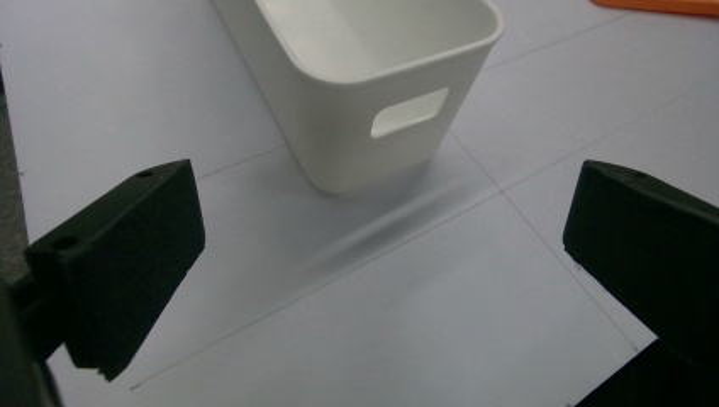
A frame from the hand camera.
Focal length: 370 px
Say which is nearer to the lens: the white bin at (373,83) or the surface at (472,183). Format: JSON
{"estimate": "white bin at (373,83)"}

Compute the depth of the surface at (679,48) in camera coordinates. Use centimetres. Format: JSON
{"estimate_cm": 31.4}

How far off is the surface at (124,83) from whoever took this picture (centimetres)? Format: JSON
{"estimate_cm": 24.8}

